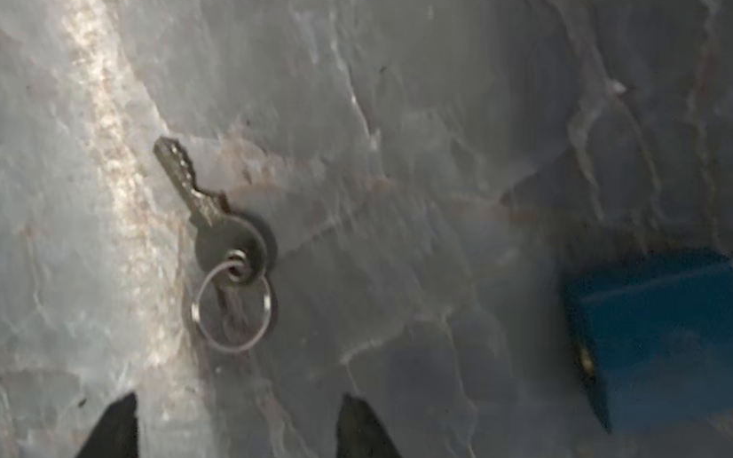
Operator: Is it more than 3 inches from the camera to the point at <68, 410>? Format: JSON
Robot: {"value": true}
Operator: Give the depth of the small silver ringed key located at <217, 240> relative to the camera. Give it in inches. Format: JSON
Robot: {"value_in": 4.5}
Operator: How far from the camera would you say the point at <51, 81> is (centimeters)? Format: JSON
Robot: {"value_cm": 10.1}
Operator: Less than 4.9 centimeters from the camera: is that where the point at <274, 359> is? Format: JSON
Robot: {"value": false}
